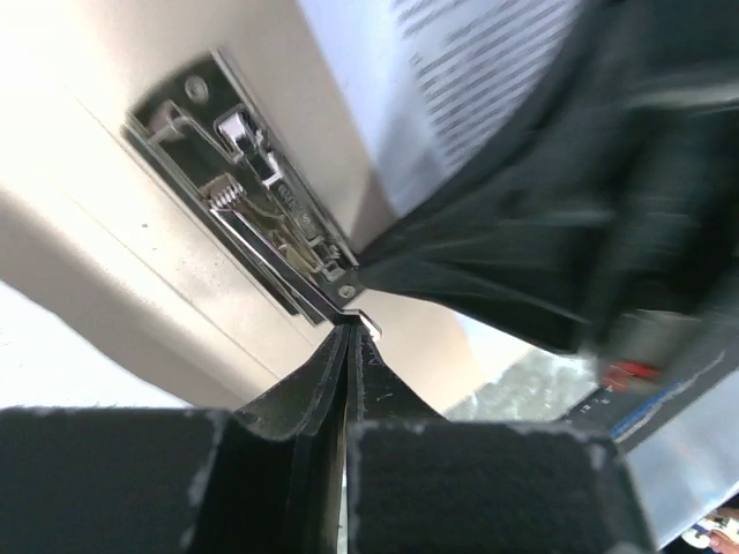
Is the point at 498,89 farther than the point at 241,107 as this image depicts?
Yes

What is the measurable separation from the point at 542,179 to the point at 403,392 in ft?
0.171

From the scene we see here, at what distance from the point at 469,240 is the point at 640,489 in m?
0.473

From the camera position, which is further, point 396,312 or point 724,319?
point 396,312

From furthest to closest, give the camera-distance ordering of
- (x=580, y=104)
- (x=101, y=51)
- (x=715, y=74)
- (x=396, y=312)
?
(x=396, y=312), (x=101, y=51), (x=580, y=104), (x=715, y=74)

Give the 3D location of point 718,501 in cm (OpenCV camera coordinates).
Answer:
(48.6, 30.7, 62.0)

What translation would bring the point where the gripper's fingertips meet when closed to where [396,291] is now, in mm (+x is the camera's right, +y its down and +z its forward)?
(16, -14, 10)

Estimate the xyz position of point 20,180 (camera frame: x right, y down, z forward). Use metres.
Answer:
(-0.089, -0.025, 0.114)

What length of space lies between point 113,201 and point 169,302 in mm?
38

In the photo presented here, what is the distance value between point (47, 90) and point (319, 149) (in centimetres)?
7.0

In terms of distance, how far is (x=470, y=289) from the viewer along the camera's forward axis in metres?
0.144

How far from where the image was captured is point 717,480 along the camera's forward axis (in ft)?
1.803

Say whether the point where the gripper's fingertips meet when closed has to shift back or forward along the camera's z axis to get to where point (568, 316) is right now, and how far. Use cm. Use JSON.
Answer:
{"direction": "back", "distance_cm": 2.5}

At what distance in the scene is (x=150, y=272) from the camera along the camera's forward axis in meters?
0.141

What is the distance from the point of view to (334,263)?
165mm

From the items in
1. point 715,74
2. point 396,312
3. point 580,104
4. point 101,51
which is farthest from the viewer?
point 396,312

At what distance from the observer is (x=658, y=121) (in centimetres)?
7.1

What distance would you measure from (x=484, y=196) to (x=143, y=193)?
0.094m

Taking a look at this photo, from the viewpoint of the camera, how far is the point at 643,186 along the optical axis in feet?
0.264

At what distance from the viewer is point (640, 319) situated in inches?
3.94

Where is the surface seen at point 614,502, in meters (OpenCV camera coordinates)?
(0.017, 0.015, 0.030)

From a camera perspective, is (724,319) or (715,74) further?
(724,319)

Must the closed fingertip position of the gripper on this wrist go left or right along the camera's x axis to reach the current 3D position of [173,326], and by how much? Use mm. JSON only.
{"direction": "left", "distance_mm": 61}

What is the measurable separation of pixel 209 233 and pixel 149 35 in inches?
2.20

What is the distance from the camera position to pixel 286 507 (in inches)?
2.21

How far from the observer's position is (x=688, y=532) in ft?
2.490

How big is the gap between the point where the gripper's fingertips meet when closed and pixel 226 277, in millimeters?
46
